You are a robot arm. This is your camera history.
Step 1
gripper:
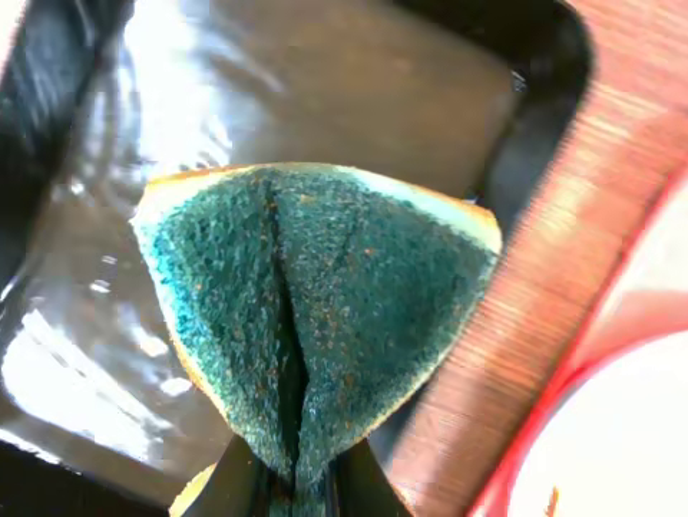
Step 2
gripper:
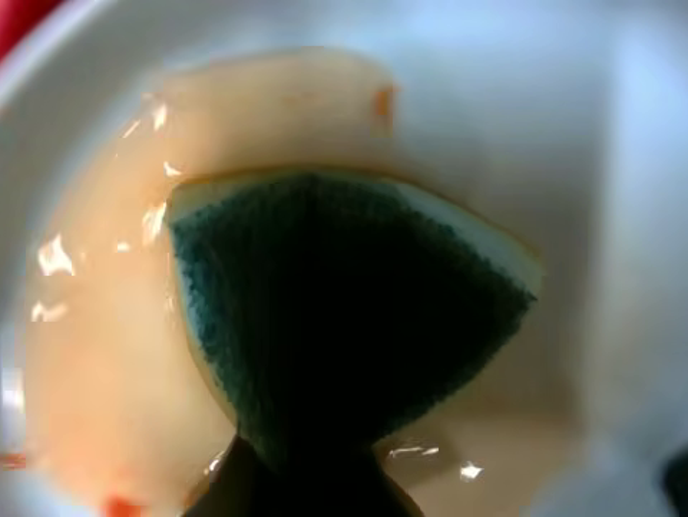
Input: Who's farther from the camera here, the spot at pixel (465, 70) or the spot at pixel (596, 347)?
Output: The spot at pixel (596, 347)
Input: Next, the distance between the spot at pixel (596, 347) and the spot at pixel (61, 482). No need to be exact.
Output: 12 centimeters
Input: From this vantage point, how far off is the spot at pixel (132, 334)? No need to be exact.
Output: 9 centimeters
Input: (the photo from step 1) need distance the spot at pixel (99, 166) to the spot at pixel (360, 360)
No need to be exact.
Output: 17 centimeters
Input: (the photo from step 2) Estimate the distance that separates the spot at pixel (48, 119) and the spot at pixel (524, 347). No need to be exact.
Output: 11 centimeters
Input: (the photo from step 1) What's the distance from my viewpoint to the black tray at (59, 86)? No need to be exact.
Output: 18 centimeters
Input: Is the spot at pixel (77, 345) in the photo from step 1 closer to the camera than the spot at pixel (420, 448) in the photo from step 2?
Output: No
